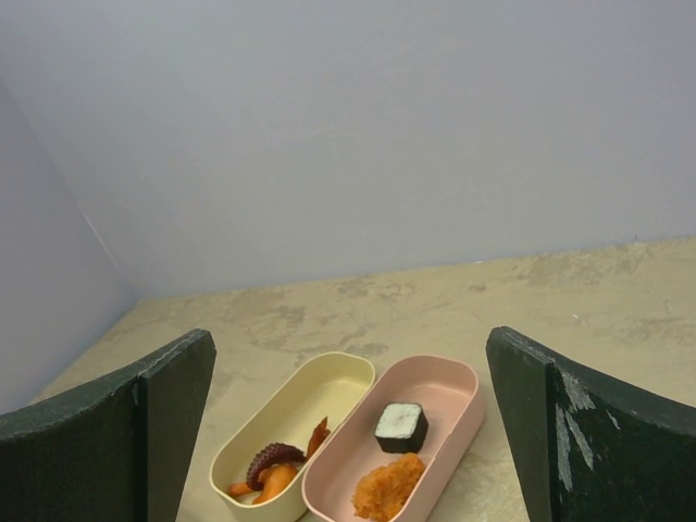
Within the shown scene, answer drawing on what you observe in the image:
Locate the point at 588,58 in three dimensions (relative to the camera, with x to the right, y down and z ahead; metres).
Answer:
(0.266, -0.224, 0.515)

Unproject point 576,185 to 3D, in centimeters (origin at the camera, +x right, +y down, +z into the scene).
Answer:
(28.8, -9.5, 58.6)

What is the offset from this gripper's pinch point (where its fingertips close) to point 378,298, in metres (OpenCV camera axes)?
(0.044, 0.026, 0.536)

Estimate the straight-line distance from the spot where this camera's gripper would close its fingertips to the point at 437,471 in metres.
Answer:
0.27

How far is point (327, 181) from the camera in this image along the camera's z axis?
2.310 ft

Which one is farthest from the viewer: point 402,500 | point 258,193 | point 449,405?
point 258,193

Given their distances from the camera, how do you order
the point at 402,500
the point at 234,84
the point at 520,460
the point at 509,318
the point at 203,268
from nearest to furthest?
the point at 520,460, the point at 402,500, the point at 509,318, the point at 234,84, the point at 203,268

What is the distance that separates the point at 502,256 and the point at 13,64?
853 mm

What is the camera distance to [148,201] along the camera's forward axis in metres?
0.85

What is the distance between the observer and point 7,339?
77.1cm

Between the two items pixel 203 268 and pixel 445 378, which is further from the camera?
pixel 203 268

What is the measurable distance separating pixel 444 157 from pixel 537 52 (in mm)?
162

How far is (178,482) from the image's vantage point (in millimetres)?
118

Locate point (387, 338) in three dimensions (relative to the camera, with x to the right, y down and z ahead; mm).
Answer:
(50, 98, 596)

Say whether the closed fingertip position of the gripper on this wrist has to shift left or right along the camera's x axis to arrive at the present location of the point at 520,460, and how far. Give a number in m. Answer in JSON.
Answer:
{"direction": "right", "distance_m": 0.044}

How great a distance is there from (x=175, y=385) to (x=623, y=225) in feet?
2.04

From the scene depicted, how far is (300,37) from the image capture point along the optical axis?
612 mm

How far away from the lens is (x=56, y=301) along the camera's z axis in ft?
2.79

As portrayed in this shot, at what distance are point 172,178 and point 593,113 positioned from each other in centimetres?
63.8

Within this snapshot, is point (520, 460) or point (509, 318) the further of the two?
point (509, 318)

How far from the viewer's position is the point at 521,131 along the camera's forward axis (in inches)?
22.74

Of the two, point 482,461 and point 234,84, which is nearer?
point 482,461

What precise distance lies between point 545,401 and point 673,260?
55.0cm

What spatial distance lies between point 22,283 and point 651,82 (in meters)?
0.96

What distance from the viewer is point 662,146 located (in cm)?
53.2

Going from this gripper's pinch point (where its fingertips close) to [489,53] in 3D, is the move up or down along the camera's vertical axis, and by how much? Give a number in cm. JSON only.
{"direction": "up", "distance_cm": 27.0}

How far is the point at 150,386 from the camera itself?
0.330ft
